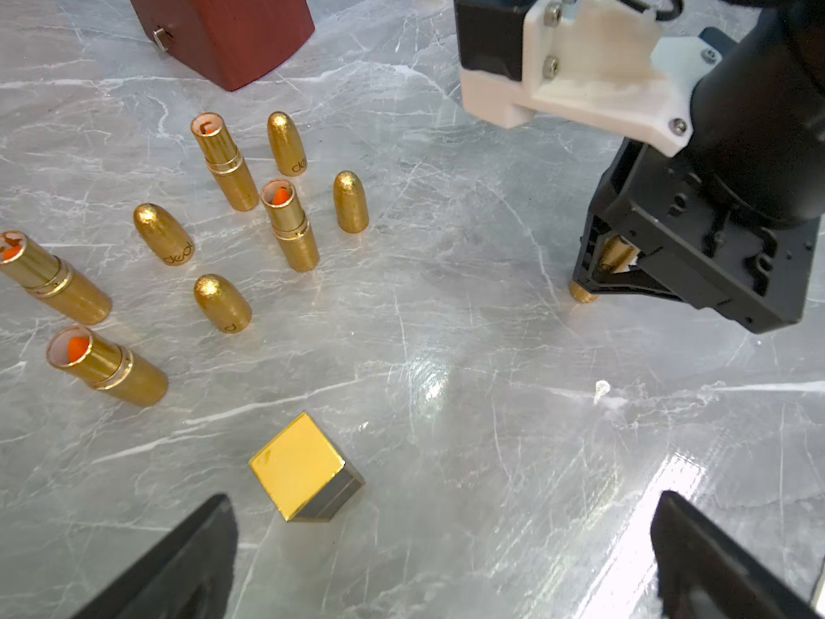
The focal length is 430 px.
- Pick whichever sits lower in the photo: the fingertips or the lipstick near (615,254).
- the fingertips
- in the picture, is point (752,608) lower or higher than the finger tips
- lower
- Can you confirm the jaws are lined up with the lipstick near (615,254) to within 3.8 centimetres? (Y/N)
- N
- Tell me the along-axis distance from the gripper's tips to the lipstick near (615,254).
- 12.7 centimetres
